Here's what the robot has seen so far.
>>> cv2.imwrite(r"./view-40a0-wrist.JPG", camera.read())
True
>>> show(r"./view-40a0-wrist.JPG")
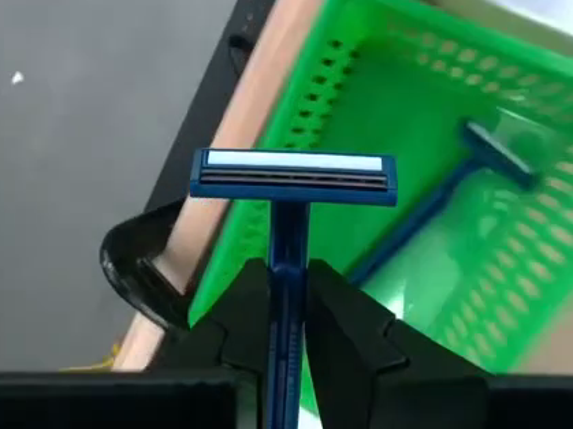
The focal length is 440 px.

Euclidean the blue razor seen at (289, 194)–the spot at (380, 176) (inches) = 0.7
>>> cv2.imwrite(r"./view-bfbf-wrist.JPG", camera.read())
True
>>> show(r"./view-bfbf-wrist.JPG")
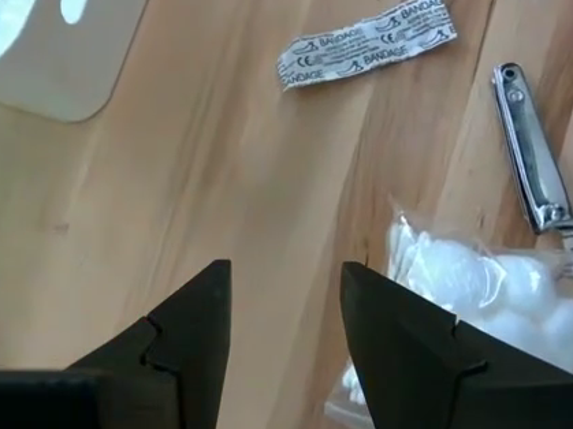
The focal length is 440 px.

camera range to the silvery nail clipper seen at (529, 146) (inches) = 8.0
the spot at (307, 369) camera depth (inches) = 8.2
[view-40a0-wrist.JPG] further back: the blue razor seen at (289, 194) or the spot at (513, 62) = spot at (513, 62)
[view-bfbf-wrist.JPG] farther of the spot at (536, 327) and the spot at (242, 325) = spot at (242, 325)
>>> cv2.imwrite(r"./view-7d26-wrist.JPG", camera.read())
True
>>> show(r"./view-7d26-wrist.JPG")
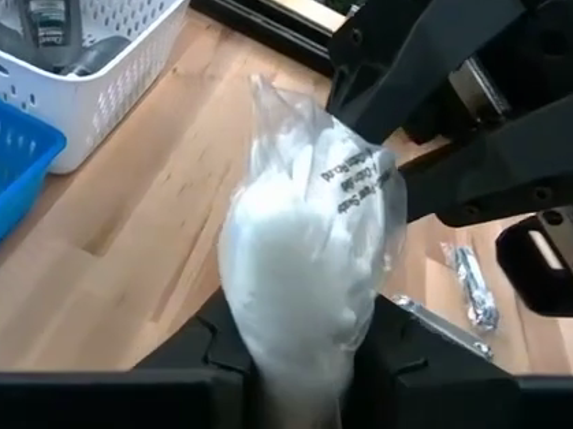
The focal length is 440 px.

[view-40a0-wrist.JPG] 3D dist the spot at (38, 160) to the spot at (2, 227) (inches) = 12.4
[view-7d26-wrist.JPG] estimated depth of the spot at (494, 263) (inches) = 16.5
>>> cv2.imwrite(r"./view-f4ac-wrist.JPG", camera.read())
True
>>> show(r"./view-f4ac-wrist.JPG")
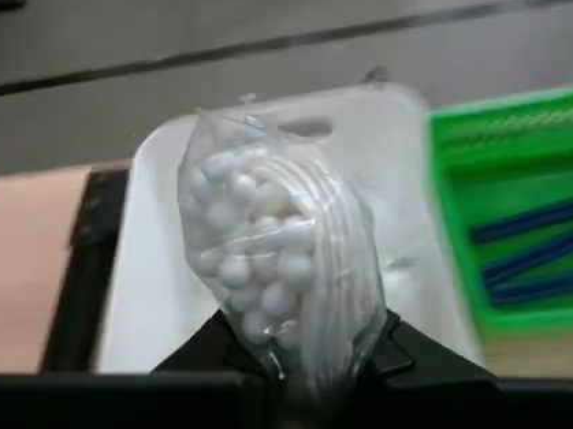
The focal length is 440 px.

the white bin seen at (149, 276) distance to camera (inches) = 8.2
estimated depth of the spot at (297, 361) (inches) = 2.6
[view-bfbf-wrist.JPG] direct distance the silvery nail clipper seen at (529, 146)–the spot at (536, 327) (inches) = 3.1
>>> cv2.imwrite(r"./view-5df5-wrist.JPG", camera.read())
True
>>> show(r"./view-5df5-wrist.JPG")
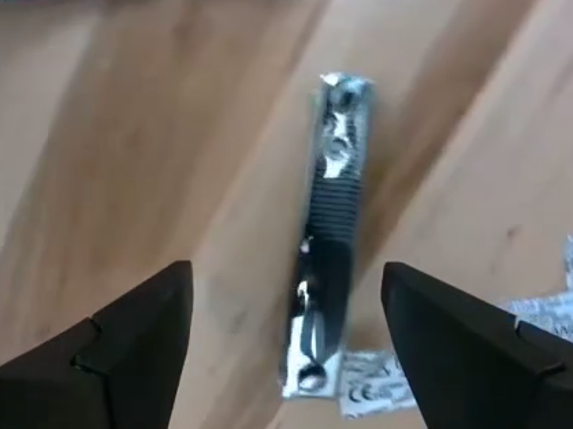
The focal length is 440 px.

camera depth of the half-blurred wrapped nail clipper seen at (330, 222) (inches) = 4.4
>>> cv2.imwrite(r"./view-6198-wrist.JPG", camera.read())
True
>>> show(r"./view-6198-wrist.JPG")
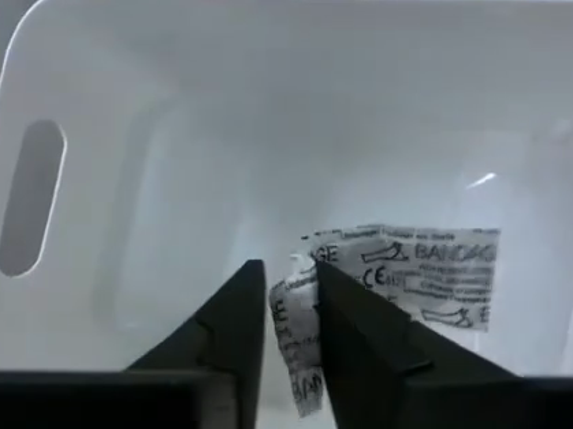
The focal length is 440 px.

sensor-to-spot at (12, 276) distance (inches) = 5.9
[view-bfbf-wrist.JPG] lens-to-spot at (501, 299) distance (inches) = 6.9
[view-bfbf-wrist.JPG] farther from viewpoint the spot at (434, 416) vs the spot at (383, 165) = spot at (383, 165)
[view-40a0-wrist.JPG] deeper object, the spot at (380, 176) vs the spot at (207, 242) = spot at (207, 242)
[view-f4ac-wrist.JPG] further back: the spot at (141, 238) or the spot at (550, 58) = spot at (550, 58)
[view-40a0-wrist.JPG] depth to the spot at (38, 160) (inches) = 52.5
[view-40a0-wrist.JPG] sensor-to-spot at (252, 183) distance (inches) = 3.3
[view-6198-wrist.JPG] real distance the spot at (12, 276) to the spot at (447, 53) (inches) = 6.2
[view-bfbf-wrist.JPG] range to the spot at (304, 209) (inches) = 8.6
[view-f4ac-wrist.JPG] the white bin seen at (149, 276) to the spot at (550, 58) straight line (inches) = 65.1
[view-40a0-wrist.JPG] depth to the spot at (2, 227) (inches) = 56.9
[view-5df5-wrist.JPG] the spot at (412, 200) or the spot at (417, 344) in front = spot at (417, 344)
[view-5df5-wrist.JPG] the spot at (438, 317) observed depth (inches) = 3.2
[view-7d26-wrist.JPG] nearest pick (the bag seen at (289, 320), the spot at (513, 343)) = bag seen at (289, 320)
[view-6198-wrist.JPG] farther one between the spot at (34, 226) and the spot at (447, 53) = spot at (34, 226)
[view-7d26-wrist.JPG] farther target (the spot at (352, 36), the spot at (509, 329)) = spot at (509, 329)
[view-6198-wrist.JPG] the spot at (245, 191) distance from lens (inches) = 7.5
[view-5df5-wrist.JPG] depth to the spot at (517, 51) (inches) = 4.4
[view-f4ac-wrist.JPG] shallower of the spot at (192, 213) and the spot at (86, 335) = spot at (192, 213)
